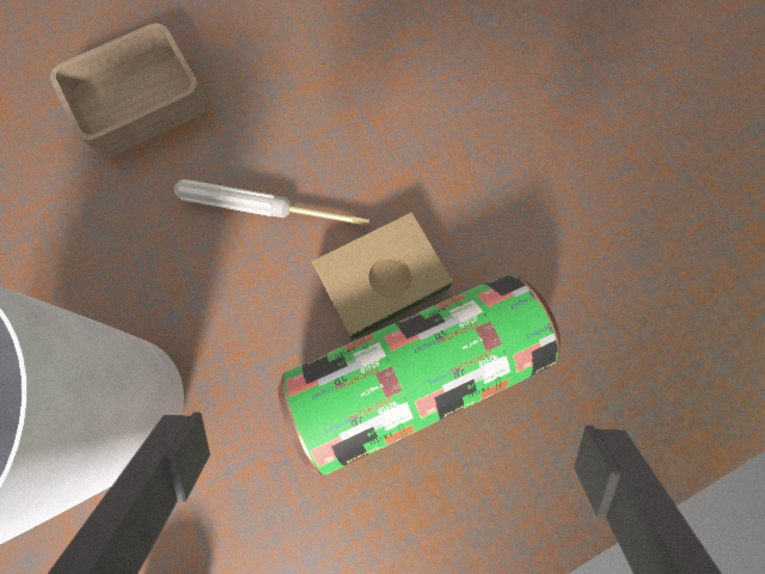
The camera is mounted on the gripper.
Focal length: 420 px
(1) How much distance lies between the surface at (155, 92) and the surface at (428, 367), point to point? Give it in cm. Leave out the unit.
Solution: 25.2
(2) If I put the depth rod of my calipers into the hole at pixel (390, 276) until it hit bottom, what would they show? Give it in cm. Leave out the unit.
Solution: 0.6
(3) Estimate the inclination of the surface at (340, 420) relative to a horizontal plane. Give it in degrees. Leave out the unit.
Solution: 12
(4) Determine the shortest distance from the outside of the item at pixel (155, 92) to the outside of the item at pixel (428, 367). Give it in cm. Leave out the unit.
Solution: 18.1
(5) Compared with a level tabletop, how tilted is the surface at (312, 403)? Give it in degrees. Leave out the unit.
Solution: 13
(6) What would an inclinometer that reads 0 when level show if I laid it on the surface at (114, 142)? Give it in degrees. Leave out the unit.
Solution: 90
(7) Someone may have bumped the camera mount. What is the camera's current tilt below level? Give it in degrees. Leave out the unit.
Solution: 77
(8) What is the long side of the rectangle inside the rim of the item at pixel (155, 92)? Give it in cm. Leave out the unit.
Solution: 7.1
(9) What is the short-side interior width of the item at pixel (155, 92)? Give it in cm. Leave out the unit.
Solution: 5.4
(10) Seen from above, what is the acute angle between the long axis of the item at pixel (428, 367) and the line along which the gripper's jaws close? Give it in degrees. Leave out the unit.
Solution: 26
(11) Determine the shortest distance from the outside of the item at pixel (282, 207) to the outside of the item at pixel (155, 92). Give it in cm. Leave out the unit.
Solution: 4.3
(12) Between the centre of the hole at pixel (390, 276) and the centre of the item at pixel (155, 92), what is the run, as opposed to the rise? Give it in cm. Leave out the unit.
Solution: 20.8
